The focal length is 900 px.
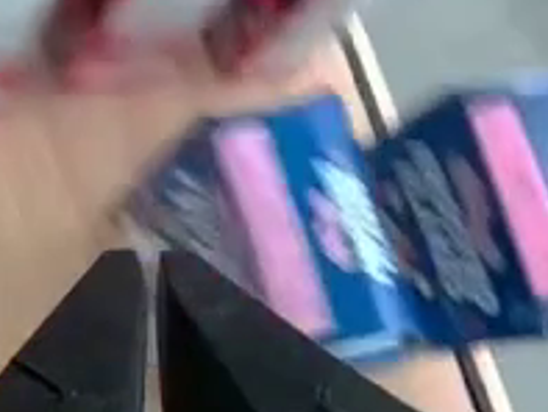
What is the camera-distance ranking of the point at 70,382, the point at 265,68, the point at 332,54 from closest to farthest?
the point at 70,382 → the point at 265,68 → the point at 332,54

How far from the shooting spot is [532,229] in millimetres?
266

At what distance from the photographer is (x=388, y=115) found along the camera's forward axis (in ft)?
1.44

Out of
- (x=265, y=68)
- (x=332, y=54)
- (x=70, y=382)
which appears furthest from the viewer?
(x=332, y=54)

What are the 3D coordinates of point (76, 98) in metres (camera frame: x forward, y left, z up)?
(0.352, 0.078, 0.043)

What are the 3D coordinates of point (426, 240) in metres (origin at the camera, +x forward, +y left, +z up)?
(0.298, -0.045, -0.010)

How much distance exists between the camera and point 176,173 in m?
0.26

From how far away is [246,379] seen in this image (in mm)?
75

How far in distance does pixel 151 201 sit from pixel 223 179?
5.4cm

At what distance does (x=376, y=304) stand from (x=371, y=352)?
12 millimetres

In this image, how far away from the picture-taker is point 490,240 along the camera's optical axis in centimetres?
27.4

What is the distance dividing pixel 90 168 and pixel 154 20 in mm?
73

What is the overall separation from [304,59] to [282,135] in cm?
15.0

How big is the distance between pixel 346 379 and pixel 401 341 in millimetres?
163

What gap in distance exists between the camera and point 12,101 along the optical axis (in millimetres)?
341

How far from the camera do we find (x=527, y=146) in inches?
10.65

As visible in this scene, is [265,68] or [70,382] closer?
[70,382]

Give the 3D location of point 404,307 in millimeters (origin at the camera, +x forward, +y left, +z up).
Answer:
(242, -31, -25)

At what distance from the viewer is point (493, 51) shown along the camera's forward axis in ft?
5.38

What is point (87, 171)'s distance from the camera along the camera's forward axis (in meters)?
0.35

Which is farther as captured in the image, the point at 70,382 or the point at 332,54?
the point at 332,54
